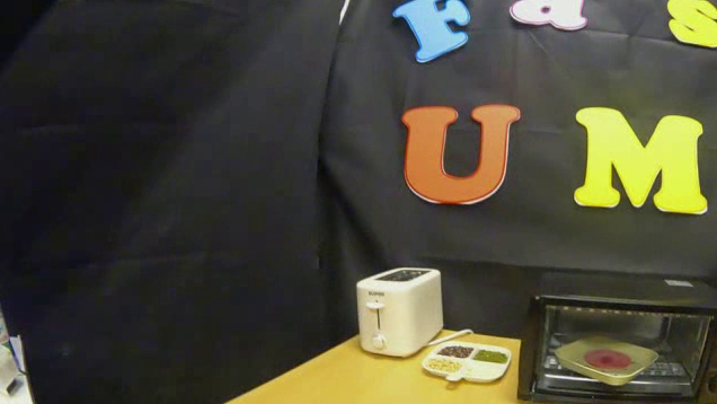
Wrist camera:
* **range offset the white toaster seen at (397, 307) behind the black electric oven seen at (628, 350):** 8.6 in
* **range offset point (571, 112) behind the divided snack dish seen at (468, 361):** 8.4 in
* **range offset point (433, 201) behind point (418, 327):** 9.8 in
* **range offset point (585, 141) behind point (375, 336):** 4.0 in
